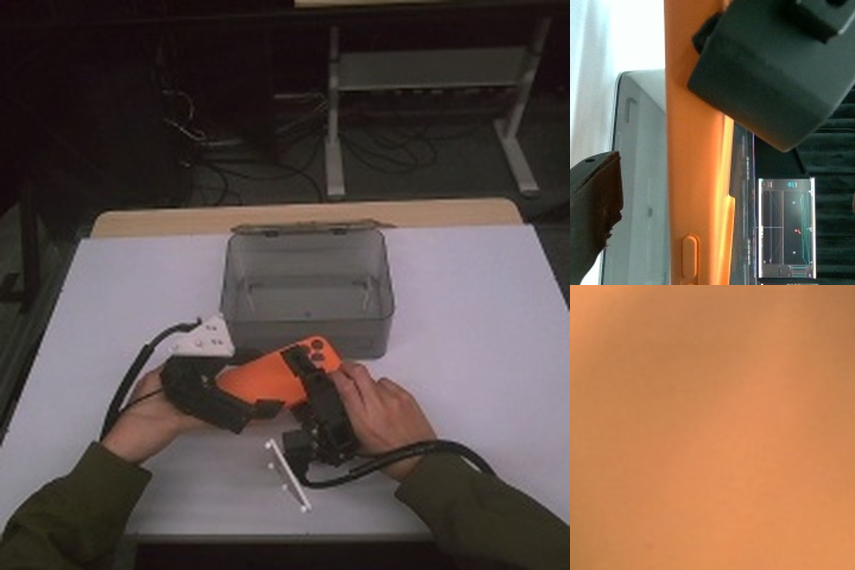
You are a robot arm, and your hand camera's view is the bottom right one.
1. Where along the depth axis is the case at pixel (743, 475), counting from the camera? No need to be exact.
That's 91 mm.
2. Where along the depth axis is the surface at (588, 520), counting from the camera? No need to be exact.
That's 85 mm.
3. Where along the depth axis is the surface at (774, 531), counting from the camera? No need to be exact.
That's 86 mm.
4. Where along the depth axis is the surface at (746, 452), counting from the camera? No need to be exact.
That's 94 mm.
5. Where along the depth axis is the surface at (574, 424), counting from the camera? No need to be exact.
That's 94 mm.
6. Where along the depth axis is the surface at (732, 435), counting from the camera? No need to be exact.
That's 95 mm.
